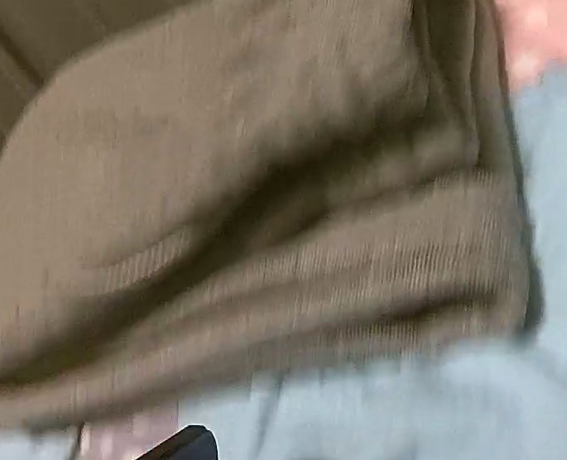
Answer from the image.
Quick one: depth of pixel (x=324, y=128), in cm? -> roughly 18.2 cm
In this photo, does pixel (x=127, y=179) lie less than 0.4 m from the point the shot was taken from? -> yes
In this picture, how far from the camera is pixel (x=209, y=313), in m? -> roughly 0.209 m
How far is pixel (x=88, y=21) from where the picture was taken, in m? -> roughly 1.179 m
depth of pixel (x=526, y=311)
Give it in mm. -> roughly 172 mm
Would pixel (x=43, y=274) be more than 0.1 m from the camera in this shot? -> yes
